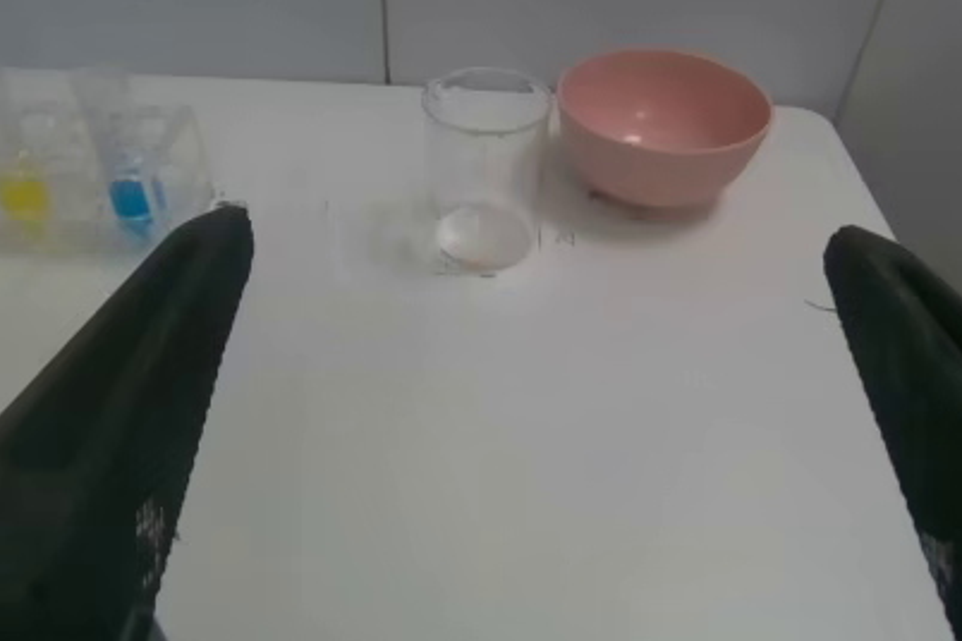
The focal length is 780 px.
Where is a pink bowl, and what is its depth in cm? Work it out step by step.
Pixel: (661, 111)
Opposite edges: (563, 129), (766, 129)
Apparent size = 766 - 563 = 203 px
Physical size ≈ 14.3 cm
Distance from the camera = focal length × physical size / apparent size = 780 × 14.3 / 203 = 54.9 cm
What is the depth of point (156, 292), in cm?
9.7
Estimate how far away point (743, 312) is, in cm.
48.2
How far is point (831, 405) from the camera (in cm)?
42.7
